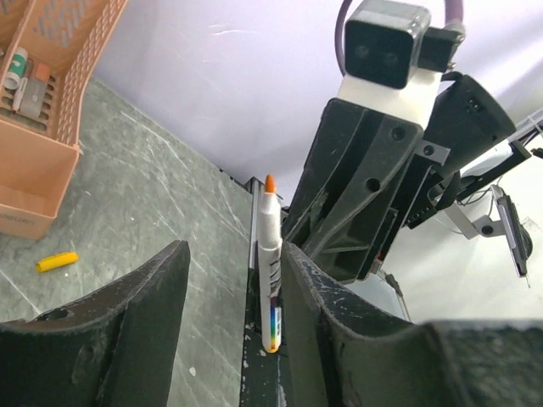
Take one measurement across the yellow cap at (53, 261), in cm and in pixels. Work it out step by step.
True size: about 4.3 cm
Edge pixels: (36, 267), (77, 255)
Size in pixels = sqrt((77 - 36)^2 + (267 - 255)^2) = 43 px
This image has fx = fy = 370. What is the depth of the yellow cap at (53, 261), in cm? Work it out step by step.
Depth = focal length * true size / size in pixels = 370 * 4.3 / 43 = 37.0 cm
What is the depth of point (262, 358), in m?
0.518
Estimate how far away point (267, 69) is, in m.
0.694
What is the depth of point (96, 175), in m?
0.515
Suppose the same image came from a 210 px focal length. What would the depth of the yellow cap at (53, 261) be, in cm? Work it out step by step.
Depth = focal length * true size / size in pixels = 210 * 4.3 / 43 = 21.0 cm
